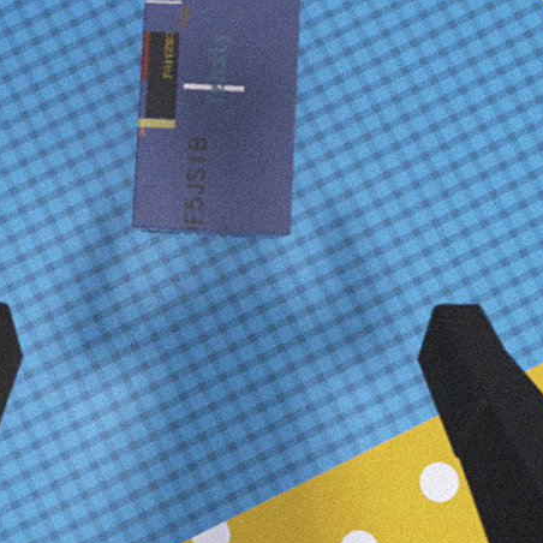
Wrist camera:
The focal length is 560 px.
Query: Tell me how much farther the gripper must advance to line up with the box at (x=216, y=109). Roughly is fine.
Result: ~10cm.
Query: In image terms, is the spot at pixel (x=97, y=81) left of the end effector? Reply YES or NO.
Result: YES.
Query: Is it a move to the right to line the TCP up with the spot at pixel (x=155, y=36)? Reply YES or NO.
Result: NO.
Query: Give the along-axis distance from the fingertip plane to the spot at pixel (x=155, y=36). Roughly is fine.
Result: ~12cm.
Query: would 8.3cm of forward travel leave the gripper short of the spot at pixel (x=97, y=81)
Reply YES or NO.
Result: YES.
